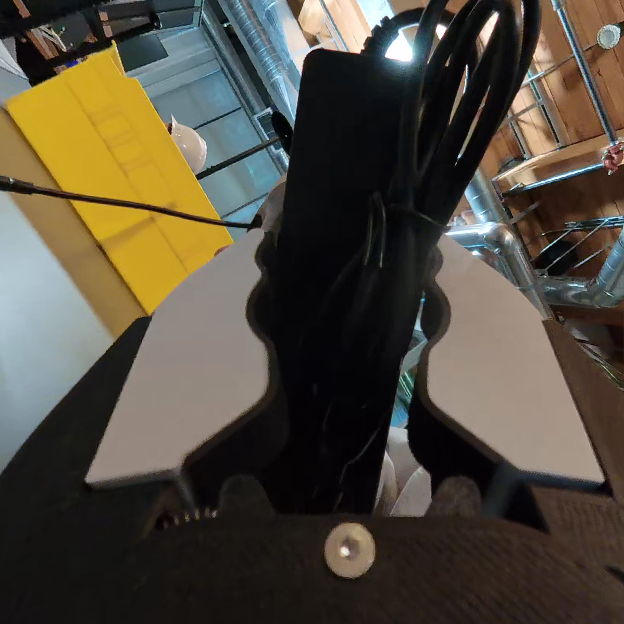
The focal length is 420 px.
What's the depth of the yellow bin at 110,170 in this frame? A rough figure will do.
The depth at the yellow bin at 110,170 is 15 inches.
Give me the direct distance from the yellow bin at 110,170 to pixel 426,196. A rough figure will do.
Pixel 426,196 lies at a distance from the yellow bin at 110,170 of about 14 inches.
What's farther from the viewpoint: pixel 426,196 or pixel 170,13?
Between pixel 426,196 and pixel 170,13, the more distant from the lens is pixel 170,13.
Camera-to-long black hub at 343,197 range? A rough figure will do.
The distance between the lens and the long black hub at 343,197 is 4 inches.
